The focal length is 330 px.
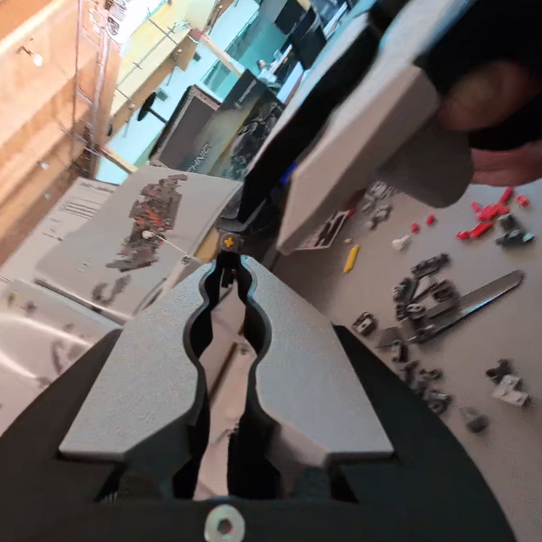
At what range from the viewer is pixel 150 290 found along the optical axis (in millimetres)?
364

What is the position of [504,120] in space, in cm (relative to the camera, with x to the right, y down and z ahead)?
(7.5, -4.9, 12.6)

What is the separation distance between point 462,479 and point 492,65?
4.50 inches

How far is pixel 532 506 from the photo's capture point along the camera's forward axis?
176 millimetres

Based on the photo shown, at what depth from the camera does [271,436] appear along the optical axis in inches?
2.62

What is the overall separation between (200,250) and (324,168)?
312 mm

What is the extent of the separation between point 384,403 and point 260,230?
69.0cm

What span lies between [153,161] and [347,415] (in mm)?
1064

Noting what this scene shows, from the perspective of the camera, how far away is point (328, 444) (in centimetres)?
6.4

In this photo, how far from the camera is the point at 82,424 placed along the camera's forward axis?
6.1 cm

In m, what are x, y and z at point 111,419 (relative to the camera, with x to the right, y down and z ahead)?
(-0.033, 0.031, 0.063)

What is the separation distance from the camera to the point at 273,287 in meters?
0.11

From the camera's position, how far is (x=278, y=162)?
0.17 meters

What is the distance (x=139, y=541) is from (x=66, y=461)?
23mm

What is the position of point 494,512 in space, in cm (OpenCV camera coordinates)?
(3.6, 4.0, 5.7)

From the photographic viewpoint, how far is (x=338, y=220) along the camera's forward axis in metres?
0.56

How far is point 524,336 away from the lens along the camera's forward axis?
0.24 metres
